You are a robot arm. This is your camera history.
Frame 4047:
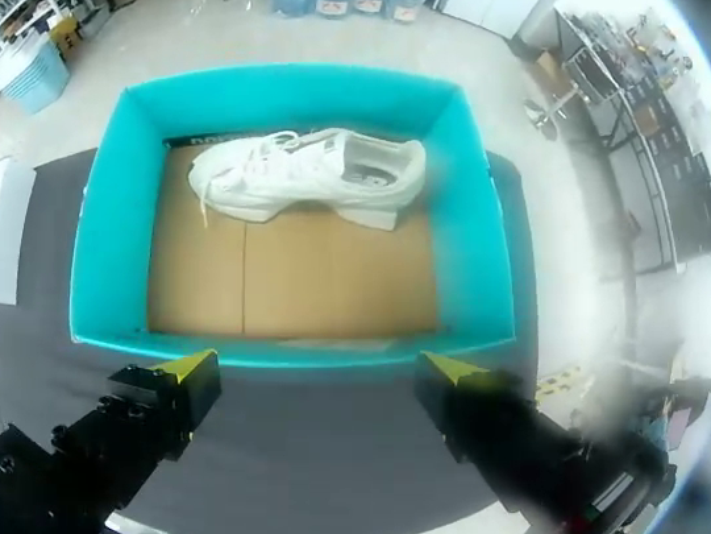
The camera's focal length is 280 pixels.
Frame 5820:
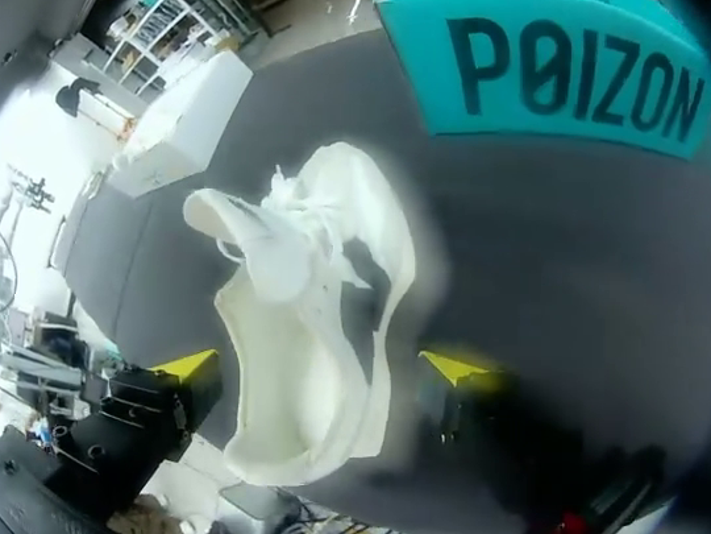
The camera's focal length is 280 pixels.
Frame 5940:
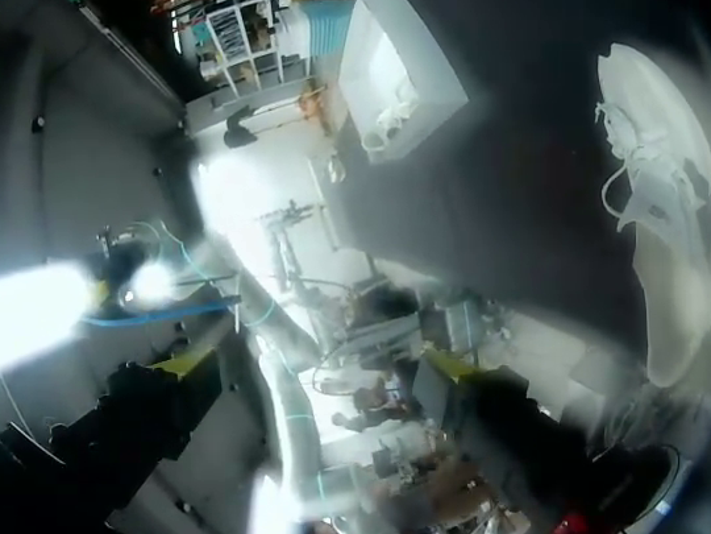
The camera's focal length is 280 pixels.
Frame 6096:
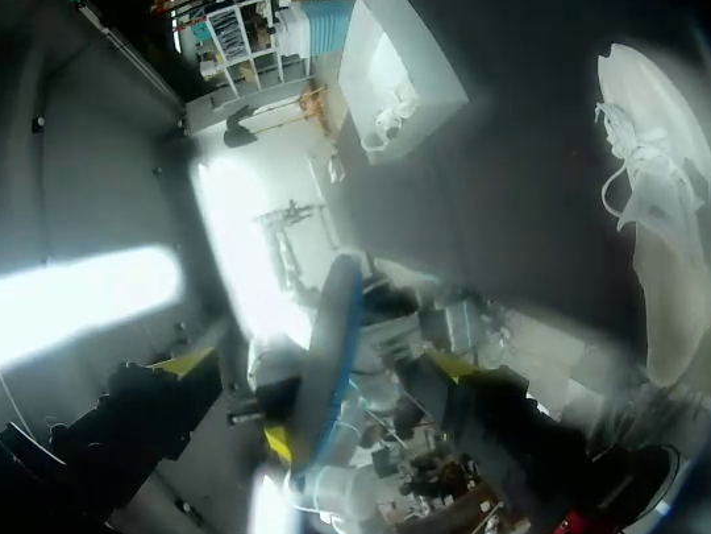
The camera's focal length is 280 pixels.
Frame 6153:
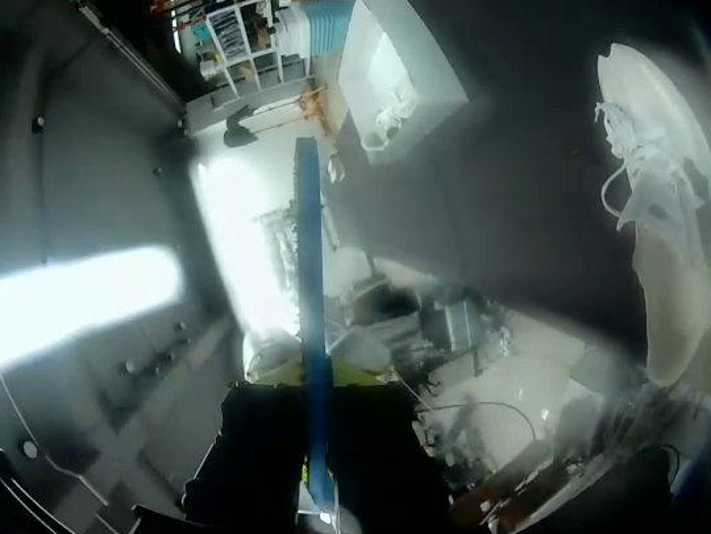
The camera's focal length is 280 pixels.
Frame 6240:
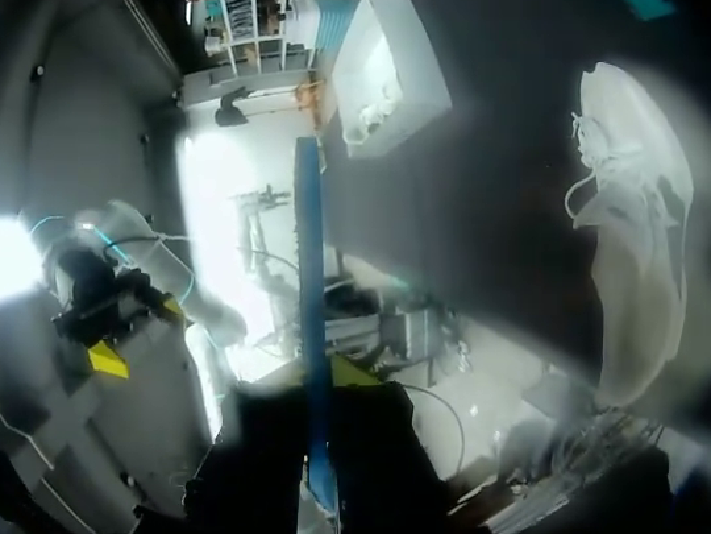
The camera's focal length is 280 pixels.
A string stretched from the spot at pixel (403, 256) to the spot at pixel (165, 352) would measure 168.0 in.
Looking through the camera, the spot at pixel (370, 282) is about 144.2 in away.
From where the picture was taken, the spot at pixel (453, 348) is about 76.7 in away.
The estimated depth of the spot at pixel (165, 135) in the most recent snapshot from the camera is 149.1 in.
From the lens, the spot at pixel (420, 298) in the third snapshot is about 95.3 in away.
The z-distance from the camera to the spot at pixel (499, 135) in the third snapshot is 14.3 in.
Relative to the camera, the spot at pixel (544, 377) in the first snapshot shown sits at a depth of 51.6 in.
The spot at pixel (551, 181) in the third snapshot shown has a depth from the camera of 11.9 in.
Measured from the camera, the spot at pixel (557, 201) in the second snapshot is 7.8 in away.
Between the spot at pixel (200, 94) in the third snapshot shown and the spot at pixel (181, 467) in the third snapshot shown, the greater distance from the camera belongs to the spot at pixel (200, 94) in the third snapshot shown.
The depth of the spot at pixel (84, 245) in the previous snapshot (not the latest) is 70.8 in.
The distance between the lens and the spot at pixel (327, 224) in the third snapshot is 184.2 in.
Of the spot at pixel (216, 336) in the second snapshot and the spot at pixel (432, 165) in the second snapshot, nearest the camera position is the spot at pixel (432, 165) in the second snapshot.
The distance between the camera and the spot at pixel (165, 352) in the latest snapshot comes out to 135.0 in.
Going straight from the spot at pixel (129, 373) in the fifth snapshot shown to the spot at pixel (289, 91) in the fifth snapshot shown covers 198.6 in.
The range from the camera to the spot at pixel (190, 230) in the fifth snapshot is 171.0 in.
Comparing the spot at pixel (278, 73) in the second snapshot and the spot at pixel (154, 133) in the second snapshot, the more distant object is the spot at pixel (154, 133) in the second snapshot.
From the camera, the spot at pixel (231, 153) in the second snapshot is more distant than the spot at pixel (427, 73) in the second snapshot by 8.4 in.
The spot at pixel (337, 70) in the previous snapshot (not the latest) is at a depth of 117.2 in.
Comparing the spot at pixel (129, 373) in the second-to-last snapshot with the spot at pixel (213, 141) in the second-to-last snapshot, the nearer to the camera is the spot at pixel (129, 373) in the second-to-last snapshot.
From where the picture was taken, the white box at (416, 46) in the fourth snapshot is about 14.3 in away.
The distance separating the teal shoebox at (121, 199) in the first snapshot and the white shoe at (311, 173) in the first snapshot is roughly 8.9 in.
